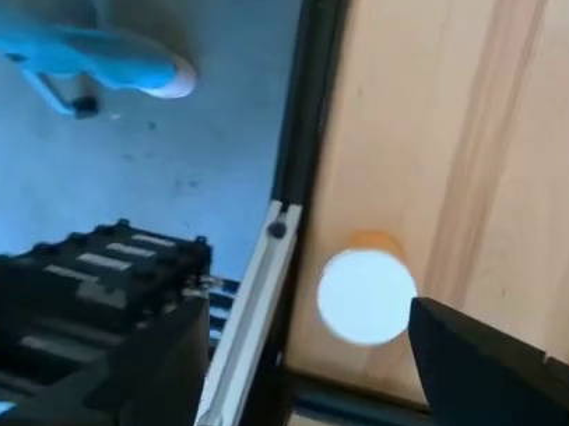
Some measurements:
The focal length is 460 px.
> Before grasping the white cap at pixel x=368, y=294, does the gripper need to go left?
no
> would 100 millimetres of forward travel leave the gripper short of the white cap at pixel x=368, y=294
no
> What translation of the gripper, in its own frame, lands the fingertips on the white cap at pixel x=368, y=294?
right by 31 millimetres / down by 41 millimetres / forward by 86 millimetres
